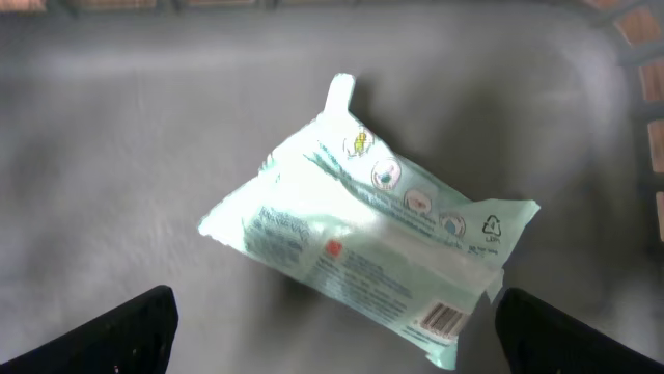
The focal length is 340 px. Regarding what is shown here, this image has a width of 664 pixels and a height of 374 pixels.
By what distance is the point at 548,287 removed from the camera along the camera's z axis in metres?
0.18

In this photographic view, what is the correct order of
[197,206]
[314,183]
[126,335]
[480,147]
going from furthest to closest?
[480,147]
[197,206]
[314,183]
[126,335]

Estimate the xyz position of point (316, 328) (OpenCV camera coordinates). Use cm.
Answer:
(-0.8, 6.5, 15.4)

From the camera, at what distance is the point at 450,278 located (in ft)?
0.42

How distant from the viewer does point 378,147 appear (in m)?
0.13

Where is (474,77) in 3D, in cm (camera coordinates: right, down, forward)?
(6.8, -5.4, 16.4)

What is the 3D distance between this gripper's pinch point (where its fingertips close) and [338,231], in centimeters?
3.3

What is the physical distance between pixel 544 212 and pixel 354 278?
4.51 inches

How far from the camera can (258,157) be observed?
0.15 m

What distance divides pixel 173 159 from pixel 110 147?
0.03 metres

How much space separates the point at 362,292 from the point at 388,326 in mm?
19

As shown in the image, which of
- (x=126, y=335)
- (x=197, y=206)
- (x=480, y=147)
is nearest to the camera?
(x=126, y=335)

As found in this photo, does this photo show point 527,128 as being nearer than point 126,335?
No

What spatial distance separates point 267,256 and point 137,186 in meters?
0.07

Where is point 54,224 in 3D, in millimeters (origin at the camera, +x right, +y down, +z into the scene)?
(-114, 15, 135)

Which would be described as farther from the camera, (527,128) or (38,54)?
(527,128)

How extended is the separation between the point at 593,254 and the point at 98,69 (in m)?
0.25

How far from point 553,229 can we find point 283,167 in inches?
5.73

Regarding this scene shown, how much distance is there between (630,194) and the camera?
17.3 centimetres

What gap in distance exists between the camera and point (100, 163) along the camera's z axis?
0.454 ft

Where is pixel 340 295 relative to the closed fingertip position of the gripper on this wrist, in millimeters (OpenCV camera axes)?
(3, 8, 35)

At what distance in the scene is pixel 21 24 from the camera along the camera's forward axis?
124mm

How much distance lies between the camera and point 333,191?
124 millimetres

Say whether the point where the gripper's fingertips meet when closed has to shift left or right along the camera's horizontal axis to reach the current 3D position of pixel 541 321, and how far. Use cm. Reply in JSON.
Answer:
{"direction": "right", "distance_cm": 4.9}

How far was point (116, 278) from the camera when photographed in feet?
0.46

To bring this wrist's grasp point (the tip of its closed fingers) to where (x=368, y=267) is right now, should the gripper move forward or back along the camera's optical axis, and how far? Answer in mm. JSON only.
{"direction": "forward", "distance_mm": 29}
